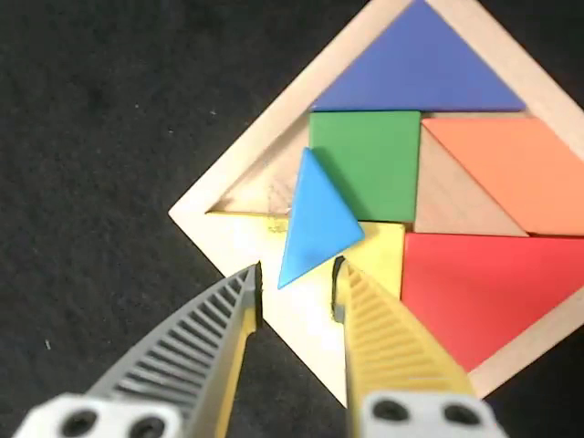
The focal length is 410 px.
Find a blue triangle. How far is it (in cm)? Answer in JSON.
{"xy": [316, 218], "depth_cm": 13.5}
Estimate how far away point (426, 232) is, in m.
0.138
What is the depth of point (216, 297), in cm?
11.0
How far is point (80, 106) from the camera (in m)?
0.161
